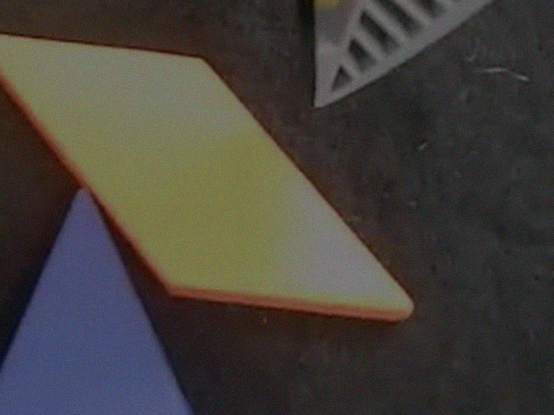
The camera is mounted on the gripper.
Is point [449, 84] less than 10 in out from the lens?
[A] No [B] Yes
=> [B]
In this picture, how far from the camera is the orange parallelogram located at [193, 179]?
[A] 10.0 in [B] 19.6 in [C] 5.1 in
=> [C]
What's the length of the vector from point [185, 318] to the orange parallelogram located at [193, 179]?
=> 0.8 in.
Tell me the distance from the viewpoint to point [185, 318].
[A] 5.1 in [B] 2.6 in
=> [A]
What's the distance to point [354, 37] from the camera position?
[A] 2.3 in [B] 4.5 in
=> [B]
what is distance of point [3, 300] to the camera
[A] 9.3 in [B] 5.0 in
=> [B]
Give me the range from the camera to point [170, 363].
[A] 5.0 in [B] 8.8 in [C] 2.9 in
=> [A]
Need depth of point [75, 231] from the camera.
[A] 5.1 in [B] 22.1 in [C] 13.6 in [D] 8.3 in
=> [A]
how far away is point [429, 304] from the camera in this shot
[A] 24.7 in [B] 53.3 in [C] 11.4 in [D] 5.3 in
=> [D]
